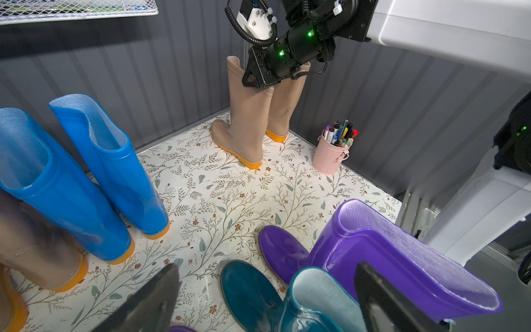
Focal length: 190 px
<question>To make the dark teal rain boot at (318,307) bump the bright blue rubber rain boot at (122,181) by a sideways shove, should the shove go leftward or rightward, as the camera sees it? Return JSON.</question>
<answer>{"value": "leftward"}</answer>
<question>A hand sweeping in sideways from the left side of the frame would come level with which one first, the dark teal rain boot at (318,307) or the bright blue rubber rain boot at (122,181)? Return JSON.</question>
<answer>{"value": "the bright blue rubber rain boot"}</answer>
